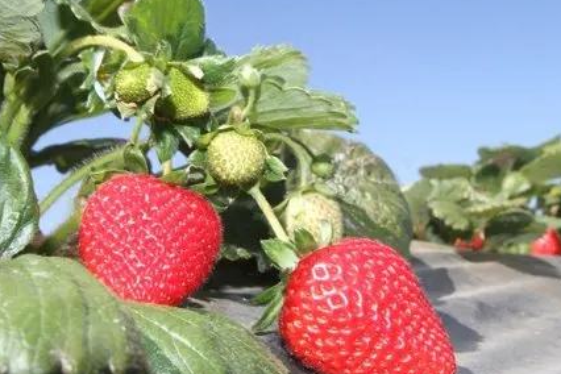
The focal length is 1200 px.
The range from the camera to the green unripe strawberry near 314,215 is thirty-two centimetres.
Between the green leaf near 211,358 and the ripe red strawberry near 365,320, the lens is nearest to the green leaf.
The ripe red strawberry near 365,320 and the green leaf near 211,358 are six centimetres apart.
